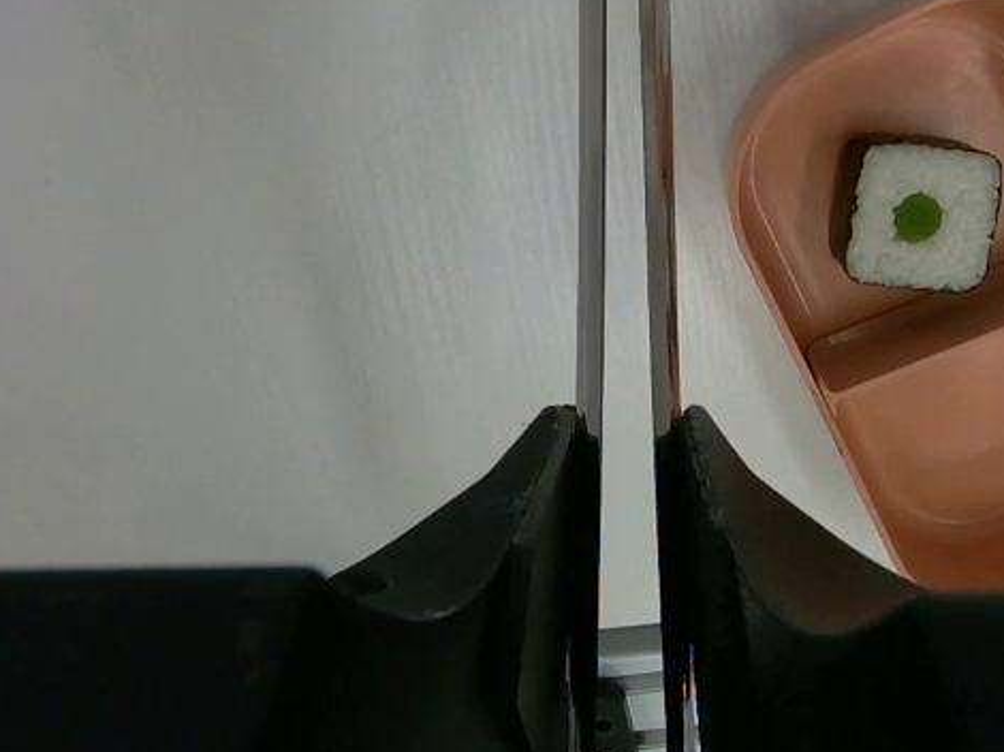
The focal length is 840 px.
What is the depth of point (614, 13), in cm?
24.2
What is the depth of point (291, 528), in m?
0.315
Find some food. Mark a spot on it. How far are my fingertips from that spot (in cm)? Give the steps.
Where the fingertips would meet: at (625, 427), depth ≈ 14.9 cm
Food: at (923, 201), depth ≈ 23.4 cm
Forward = object depth − fingertip depth = 23.4 − 14.9 = 8.5 cm
Right of the fingertips ≈ 8.5 cm
Down from the fingertips ≈ -5.2 cm
Distance = √(forward² + right² + down²) = √(8.5² + 8.5² + (-5.2)²) = 13.1 cm
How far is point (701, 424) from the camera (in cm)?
13.3
